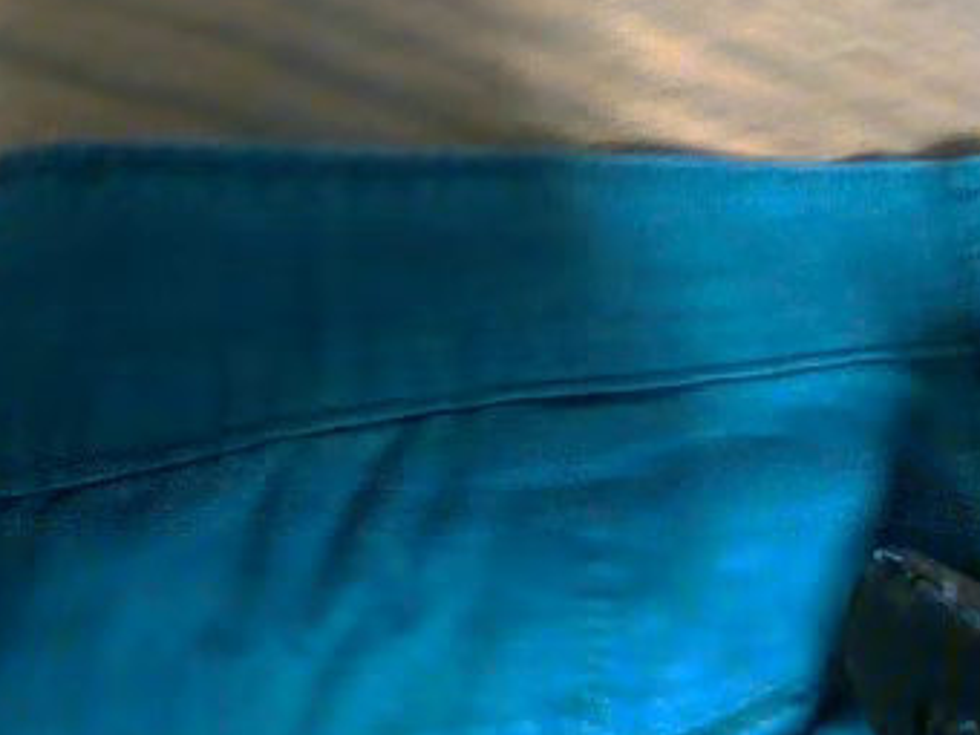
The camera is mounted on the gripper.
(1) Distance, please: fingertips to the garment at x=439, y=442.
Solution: 5 cm
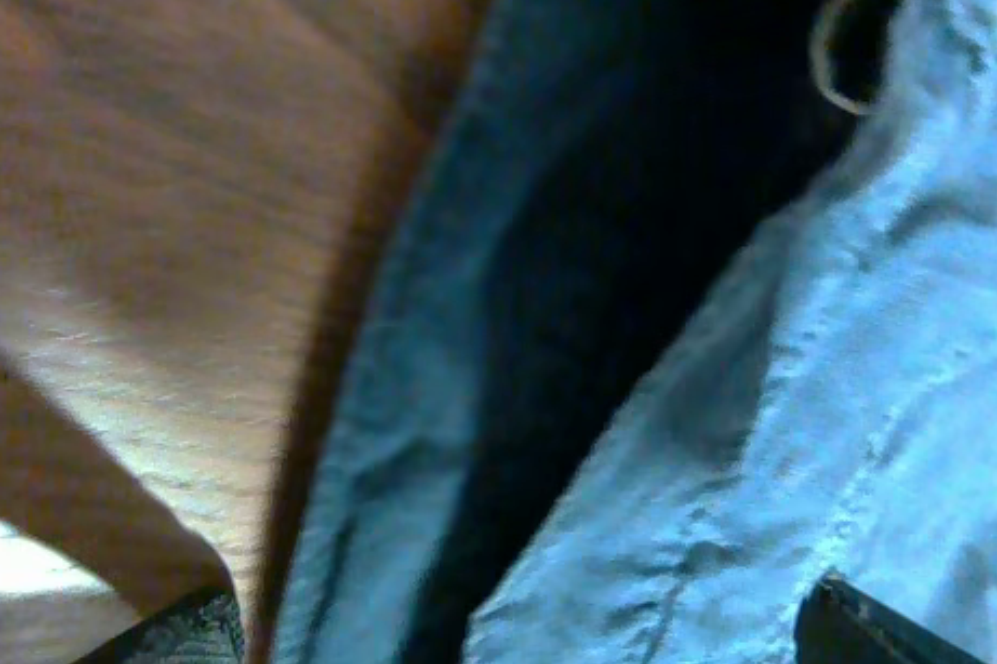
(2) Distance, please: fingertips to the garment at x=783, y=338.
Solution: 8 cm
